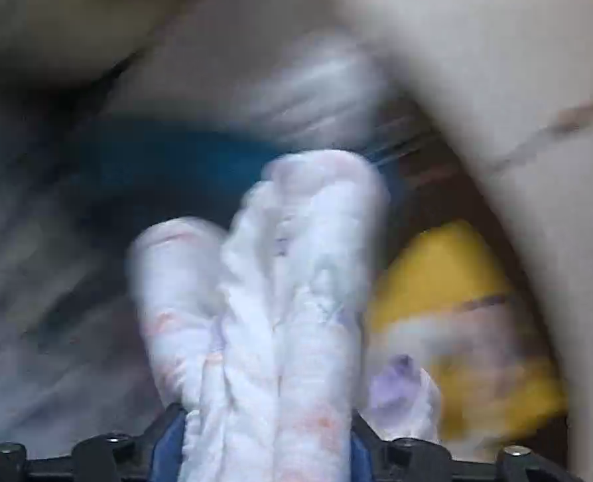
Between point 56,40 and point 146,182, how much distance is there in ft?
0.664

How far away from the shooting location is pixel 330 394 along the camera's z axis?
0.122 meters

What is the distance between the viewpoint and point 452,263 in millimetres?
828

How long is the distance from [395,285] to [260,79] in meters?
0.385

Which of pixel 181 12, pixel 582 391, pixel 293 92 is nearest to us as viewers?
pixel 181 12

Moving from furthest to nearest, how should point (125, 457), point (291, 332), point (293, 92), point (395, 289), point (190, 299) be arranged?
point (395, 289) > point (293, 92) > point (190, 299) > point (291, 332) > point (125, 457)

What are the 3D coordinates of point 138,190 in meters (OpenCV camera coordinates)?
(-0.178, -0.060, 0.544)

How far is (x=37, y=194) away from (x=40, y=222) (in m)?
0.039

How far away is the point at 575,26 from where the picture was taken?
1.028 m

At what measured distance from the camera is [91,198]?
521mm

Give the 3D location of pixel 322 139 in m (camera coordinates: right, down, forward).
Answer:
(0.034, -0.133, 0.644)

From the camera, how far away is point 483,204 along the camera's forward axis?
37.31 inches

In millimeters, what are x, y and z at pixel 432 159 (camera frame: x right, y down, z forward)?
(271, -168, 963)

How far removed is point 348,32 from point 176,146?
323 millimetres

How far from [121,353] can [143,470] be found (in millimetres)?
317

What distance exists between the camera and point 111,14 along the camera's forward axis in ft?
1.373

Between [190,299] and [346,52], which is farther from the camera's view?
[346,52]

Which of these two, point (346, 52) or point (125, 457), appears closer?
point (125, 457)

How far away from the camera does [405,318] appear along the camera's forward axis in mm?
732

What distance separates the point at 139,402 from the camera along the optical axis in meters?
0.365

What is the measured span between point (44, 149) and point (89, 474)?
484 mm

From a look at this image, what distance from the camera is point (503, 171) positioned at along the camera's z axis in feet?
3.226

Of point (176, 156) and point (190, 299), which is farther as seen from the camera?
point (176, 156)
